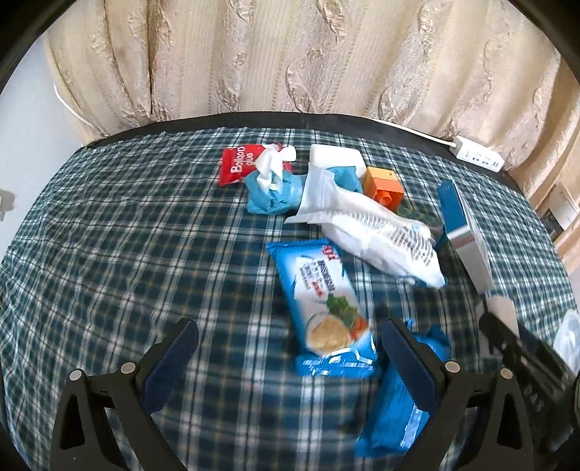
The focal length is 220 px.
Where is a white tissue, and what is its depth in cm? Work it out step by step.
Location: (270, 161)
Edges: (256, 158), (282, 171)
Apparent size = √((282 − 256)² + (171 − 158)²) = 29 px
Physical size ≈ 2.0 cm
Depth = focal length × physical size ÷ apparent size = 220 × 2.0 ÷ 29 = 15.2 cm
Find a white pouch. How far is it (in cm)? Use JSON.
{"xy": [395, 244], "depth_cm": 14.3}
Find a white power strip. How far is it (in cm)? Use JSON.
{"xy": [468, 151], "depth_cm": 32.1}
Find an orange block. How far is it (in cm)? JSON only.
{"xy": [381, 185], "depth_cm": 19.5}
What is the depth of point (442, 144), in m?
0.35
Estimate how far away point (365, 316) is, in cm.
15.3
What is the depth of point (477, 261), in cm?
13.9
